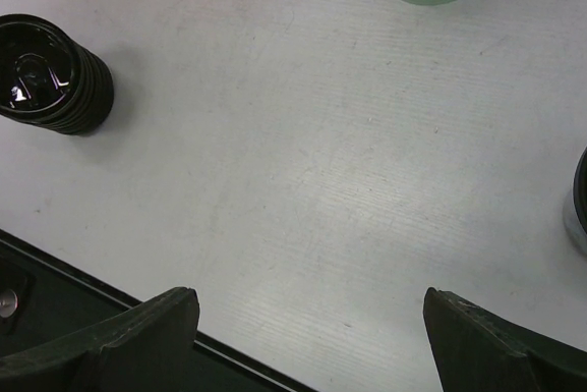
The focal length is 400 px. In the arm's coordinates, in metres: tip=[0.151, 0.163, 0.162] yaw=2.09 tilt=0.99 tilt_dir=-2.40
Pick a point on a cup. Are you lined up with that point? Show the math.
Cup: at (41, 77)
Going straight down, the gripper lands at: (375, 270)
Error right in the picture ≈ -0.284 m
Error up in the picture ≈ 0.167 m
Picture right, in the arm's axes = (cos(yaw), sin(yaw)) = (cos(2.09), sin(2.09)) = (-0.496, 0.868)
Picture up, in the arm's axes = (-sin(yaw), cos(yaw)) = (-0.868, -0.496)
Move = error right · picture right + error up · picture up = -0.284 · (-0.496, 0.868) + 0.167 · (-0.868, -0.496) = (-0.004, -0.329) m
Target = tip + move = (0.151, 0.163) + (-0.004, -0.329) = (0.147, -0.166) m
Length of the move = √((-0.004)² + (-0.329)²) = 0.329 m
Lined up (within 0.02 m)? 0.329 ≥ 0.02, so no
